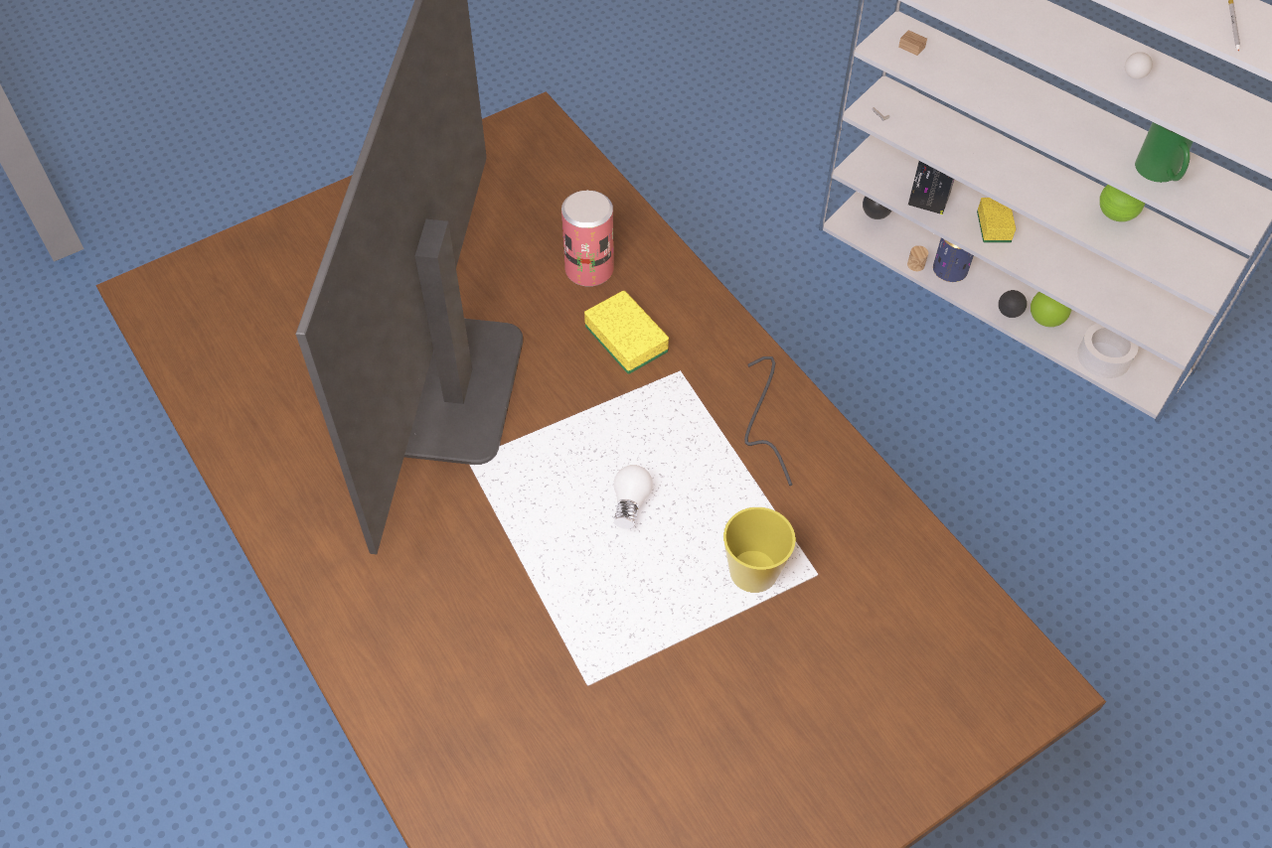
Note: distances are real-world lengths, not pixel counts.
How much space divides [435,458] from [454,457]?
0.023 meters

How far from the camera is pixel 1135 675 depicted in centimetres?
221.7

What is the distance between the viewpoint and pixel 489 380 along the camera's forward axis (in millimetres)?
1636

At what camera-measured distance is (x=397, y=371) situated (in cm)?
138.3

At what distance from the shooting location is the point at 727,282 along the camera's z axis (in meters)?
2.719

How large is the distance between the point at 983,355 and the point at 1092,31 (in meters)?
0.674

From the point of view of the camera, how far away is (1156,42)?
10.398ft

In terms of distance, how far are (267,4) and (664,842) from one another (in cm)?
259.9

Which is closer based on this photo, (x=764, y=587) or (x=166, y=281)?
(x=764, y=587)

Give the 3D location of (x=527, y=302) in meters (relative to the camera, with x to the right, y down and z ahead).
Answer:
(-0.145, -0.163, 1.727)

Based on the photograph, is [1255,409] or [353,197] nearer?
[353,197]

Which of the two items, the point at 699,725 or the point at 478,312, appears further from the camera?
the point at 478,312

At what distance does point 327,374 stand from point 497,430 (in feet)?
1.526

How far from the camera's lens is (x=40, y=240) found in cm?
277.6

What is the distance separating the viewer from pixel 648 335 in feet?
5.435

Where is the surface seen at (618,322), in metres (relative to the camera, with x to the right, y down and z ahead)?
(-0.022, -0.131, 1.669)

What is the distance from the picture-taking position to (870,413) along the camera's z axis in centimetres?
252.8
